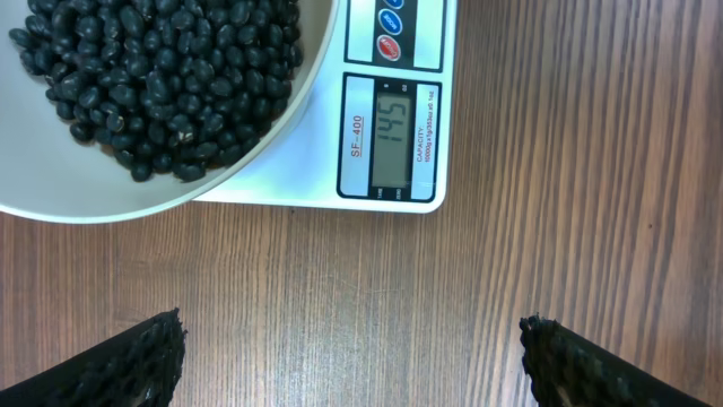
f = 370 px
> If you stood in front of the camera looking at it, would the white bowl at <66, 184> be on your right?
yes
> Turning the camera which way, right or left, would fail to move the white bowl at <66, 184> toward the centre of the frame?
right
